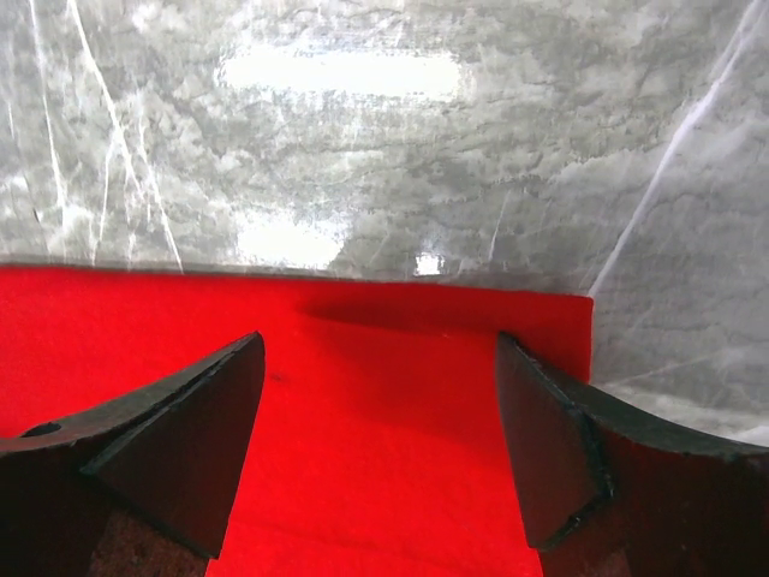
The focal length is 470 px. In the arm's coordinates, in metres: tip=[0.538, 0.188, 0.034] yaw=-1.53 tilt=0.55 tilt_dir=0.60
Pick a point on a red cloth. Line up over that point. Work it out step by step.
Red cloth: at (377, 469)
Spot straight below the gripper: (391, 325)
Gap right in the picture ≈ -0.007 m
Gap up in the picture ≈ -0.067 m
Picture right, in the arm's axes = (cos(yaw), sin(yaw)) = (cos(-1.53), sin(-1.53)) = (0.041, -0.999)
Picture up, in the arm's axes = (-sin(yaw), cos(yaw)) = (0.999, 0.041)
Move = gap right × picture right + gap up × picture up = -0.007 × (0.041, -0.999) + (-0.067) × (0.999, 0.041) = (-0.067, 0.004) m
Goal = tip + move = (0.538, 0.188) + (-0.067, 0.004) = (0.471, 0.192) m
Length of the move = √((-0.067)² + 0.004²) = 0.067 m
Lined up to begin with (within 0.02 m)? 0.067 ≥ 0.02, so no
